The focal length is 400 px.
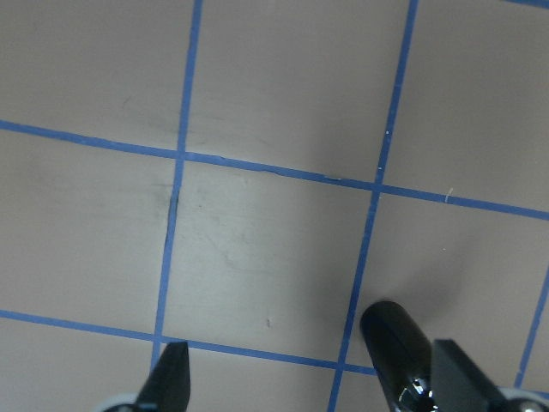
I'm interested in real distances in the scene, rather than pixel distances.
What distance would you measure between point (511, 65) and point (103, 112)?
0.481m

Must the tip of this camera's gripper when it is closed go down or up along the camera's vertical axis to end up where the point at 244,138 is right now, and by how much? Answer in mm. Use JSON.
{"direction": "up", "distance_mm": 138}

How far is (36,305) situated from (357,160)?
0.442 metres

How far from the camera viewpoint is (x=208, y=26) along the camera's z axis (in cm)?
45.1

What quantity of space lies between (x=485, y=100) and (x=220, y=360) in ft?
1.507

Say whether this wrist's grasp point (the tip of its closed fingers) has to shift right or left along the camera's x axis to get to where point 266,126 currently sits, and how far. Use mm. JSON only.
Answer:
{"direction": "left", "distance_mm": 26}

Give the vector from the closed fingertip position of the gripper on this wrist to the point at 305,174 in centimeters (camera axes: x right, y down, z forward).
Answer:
(2.1, -9.5, 31.9)

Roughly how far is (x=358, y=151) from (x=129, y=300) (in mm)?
341

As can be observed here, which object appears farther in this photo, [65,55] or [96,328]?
[96,328]

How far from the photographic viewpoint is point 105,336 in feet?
1.676

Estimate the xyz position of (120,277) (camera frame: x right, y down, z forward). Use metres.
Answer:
(-0.198, 0.091, 0.498)

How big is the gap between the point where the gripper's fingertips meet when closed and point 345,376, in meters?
0.407

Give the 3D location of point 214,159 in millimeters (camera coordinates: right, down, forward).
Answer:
(-76, -55, 476)

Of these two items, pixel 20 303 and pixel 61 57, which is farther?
pixel 20 303

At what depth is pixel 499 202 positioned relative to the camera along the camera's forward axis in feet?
1.600

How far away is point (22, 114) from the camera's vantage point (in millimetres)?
465

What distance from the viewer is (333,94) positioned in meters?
0.465

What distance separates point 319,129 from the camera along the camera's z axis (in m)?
0.471

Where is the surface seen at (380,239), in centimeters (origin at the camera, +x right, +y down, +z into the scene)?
(12.7, 4.2, 49.4)

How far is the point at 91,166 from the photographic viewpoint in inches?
18.72

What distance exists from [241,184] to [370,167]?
157mm

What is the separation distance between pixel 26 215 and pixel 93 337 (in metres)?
0.176

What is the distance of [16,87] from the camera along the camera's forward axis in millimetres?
459

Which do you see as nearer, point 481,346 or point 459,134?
point 459,134

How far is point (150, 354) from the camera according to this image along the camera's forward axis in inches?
20.28
